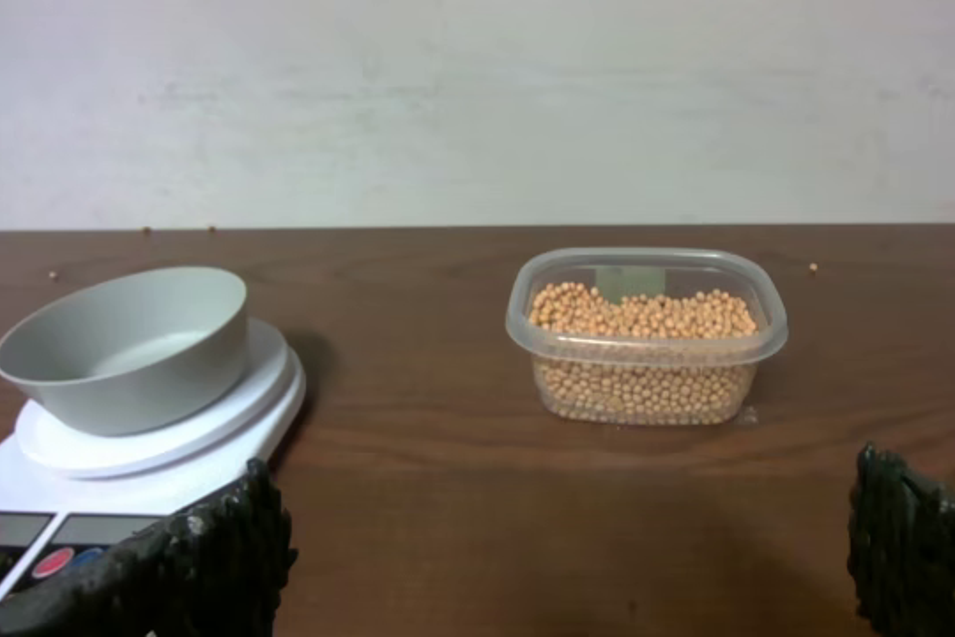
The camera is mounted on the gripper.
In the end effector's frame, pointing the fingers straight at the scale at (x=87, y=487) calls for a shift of 244 mm to the left and 133 mm down.
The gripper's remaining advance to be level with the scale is 158 mm.
